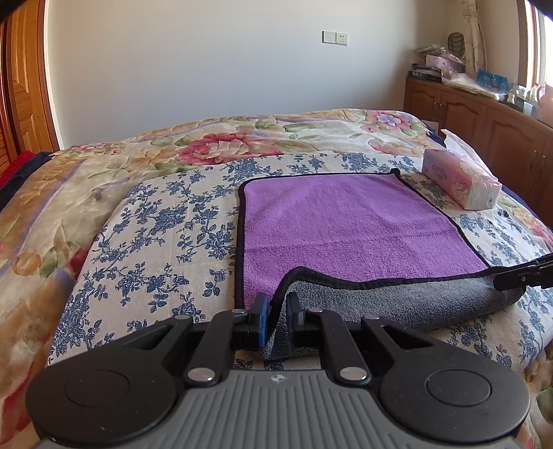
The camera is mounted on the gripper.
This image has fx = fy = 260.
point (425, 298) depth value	184 mm.
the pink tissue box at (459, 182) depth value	349 mm.
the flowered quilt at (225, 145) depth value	648 mm.
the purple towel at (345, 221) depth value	310 mm.
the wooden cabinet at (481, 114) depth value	926 mm.
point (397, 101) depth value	1559 mm.
